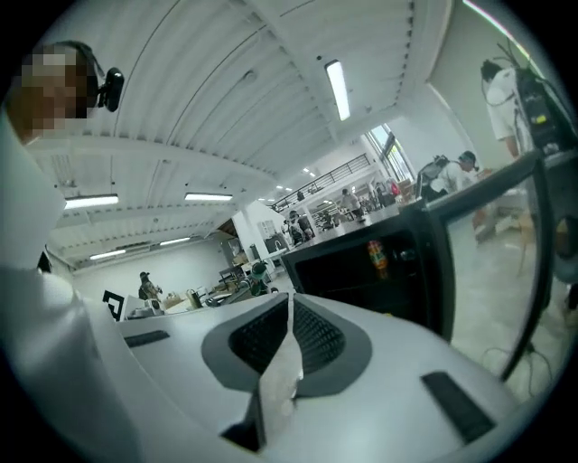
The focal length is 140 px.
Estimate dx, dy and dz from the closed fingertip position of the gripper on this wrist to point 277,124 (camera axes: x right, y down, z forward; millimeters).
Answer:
(-181, -1693, 1718)

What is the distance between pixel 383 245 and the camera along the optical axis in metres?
0.369

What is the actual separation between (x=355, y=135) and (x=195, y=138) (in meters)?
3.031

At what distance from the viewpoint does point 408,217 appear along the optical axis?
19.7 centimetres

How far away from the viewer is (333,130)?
229.4cm

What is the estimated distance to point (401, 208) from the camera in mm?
208

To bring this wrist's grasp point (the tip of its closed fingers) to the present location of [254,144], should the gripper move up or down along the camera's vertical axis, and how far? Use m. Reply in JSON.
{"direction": "up", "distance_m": 1.508}

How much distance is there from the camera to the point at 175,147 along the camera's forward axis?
1345 millimetres

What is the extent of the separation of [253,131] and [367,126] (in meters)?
2.411

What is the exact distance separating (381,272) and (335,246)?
0.671ft

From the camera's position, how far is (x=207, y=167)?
2087 millimetres

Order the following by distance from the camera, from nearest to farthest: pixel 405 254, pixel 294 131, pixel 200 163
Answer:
pixel 405 254, pixel 200 163, pixel 294 131

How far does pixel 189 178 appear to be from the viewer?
210.7 centimetres

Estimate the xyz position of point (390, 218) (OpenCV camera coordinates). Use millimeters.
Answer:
(193, -20, 225)

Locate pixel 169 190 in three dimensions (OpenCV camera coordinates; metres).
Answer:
(-2.340, -0.750, 2.085)

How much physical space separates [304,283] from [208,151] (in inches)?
91.90

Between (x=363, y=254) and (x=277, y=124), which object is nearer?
(x=363, y=254)

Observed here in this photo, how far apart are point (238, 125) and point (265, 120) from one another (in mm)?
404

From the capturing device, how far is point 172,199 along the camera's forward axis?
238.7cm

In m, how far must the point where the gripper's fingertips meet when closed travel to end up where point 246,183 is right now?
3.526

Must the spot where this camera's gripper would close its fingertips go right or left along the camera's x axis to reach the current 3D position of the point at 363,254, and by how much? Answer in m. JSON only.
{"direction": "right", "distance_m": 0.253}

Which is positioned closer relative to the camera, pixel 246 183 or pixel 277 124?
pixel 277 124

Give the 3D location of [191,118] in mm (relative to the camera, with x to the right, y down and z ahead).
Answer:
(-1132, -1284, 1106)

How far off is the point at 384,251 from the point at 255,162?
2.866 metres

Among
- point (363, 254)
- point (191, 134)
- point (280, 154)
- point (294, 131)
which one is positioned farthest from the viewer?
point (280, 154)

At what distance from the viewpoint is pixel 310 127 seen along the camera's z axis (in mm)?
2135
